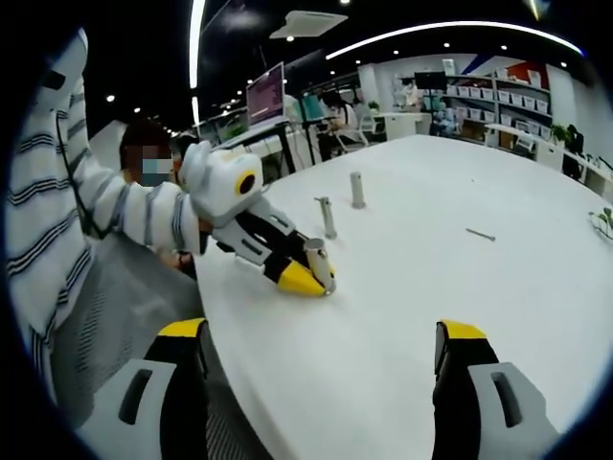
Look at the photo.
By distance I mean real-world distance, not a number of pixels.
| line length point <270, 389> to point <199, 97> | 563.1 centimetres |
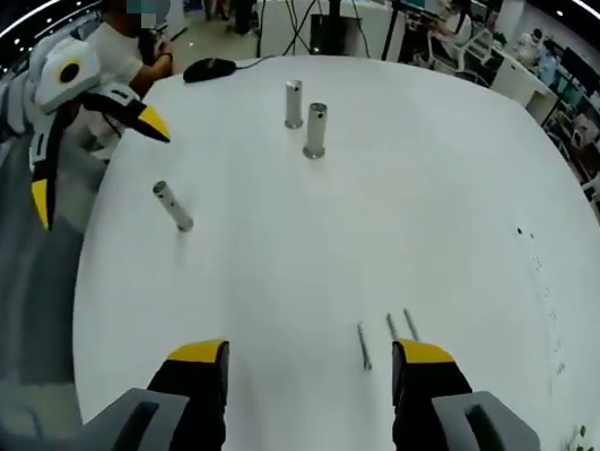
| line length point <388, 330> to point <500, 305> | 14.7 centimetres |
